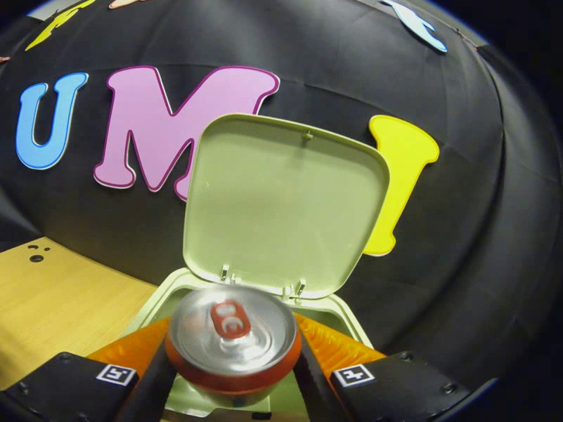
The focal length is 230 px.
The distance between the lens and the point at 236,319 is 0.08 m.
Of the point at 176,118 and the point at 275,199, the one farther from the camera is the point at 176,118.
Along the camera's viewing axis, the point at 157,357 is 0.07 m out.
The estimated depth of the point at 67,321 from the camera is 0.27 m.
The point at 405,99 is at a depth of 0.33 m.
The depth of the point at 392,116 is 0.34 m.
